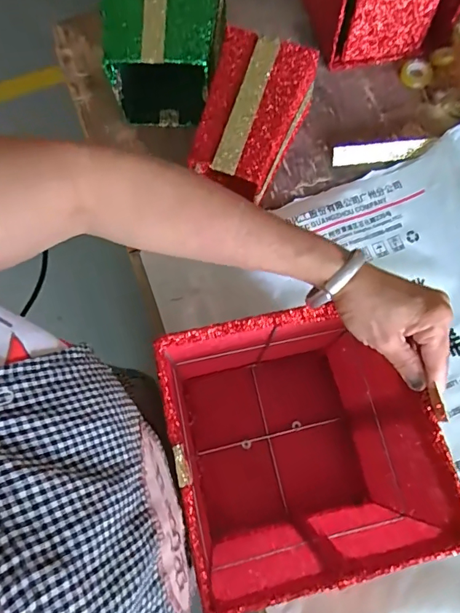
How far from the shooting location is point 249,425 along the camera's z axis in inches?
22.79

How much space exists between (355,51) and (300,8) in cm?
13.8

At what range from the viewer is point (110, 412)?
9.49 inches

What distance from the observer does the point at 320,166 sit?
701 millimetres

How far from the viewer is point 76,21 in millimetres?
801

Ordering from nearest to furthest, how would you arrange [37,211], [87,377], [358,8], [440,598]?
[87,377] → [37,211] → [440,598] → [358,8]

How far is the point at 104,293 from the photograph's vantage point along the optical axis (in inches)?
24.62

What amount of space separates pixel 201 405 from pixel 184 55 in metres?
0.464

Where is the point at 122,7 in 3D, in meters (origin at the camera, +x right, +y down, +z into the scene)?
(-0.145, -0.406, 0.613)

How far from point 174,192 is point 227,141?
0.306 m

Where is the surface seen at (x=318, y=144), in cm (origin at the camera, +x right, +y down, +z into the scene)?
(14.3, -25.9, 71.1)

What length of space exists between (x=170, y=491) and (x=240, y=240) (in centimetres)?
18.2

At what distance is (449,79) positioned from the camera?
28.59 inches

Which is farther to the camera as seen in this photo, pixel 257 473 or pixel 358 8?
pixel 358 8

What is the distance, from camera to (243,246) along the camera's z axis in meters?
0.323

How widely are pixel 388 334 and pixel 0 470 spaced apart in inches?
10.03

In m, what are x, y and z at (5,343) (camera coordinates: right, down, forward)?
(-0.105, 0.018, 0.213)

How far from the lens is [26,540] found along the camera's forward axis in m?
0.170

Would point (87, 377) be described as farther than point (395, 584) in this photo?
No

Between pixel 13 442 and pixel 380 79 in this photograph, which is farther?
pixel 380 79

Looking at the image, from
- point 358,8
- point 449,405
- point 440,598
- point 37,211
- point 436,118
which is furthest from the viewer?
point 436,118

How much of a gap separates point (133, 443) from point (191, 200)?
0.544 feet

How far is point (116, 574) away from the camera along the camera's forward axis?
196mm
